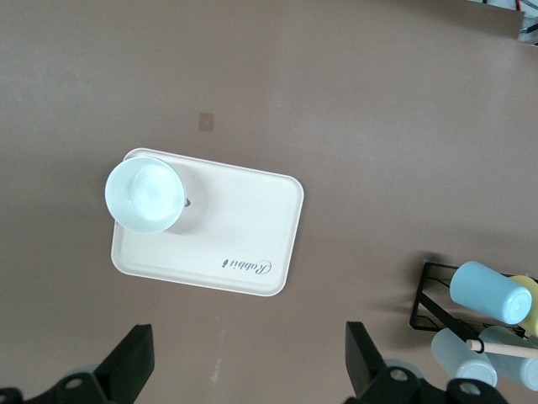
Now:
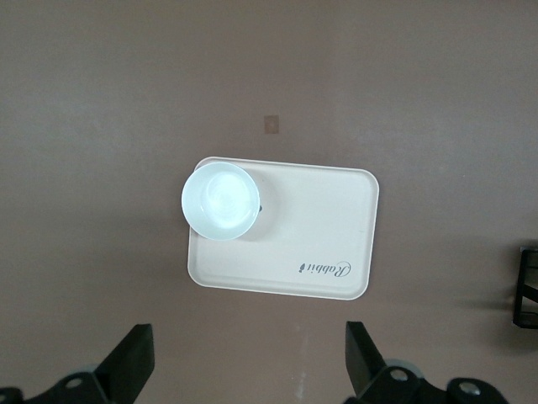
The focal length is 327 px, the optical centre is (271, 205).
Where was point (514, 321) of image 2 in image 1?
[410, 323]
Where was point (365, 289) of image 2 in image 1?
[282, 287]
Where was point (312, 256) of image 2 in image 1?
[235, 253]
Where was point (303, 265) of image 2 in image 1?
[226, 261]
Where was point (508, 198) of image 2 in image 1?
[418, 215]
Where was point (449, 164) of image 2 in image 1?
[371, 179]
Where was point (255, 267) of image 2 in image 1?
[180, 259]
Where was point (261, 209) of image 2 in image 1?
[188, 204]
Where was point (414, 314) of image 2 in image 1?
[325, 312]
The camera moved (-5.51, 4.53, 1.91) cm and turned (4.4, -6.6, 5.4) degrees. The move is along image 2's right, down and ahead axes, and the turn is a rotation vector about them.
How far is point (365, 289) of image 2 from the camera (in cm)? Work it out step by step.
In image 1: (282, 287)
Lens distortion: small
Corrected for the turn = (282, 287) rotated by (-4.4, 6.6, -5.4) degrees = (330, 312)
Parallax in x = 330 - 365 = -35 px
Pixels from centre = 330 - 271 = 59 px
Depth = (focal length × move right - pixels from centre × move ahead) / parallax = (327 × (-5.51) - 59 × 1.91) / (-35) = (-1801.77 - 112.69) / (-35) = -1914.46 / (-35) = 54.7 cm
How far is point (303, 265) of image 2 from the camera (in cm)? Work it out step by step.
In image 1: (226, 261)
Lens distortion: small
Corrected for the turn = (226, 261) rotated by (-4.4, 6.6, -5.4) degrees = (270, 289)
Parallax in x = 270 - 303 = -33 px
Pixels from centre = 270 - 271 = -1 px
Depth = (focal length × move right - pixels from centre × move ahead) / parallax = (327 × (-5.51) - (-1) × 1.91) / (-33) = (-1801.77 - (-1.91)) / (-33) = -1799.86 / (-33) = 54.5 cm
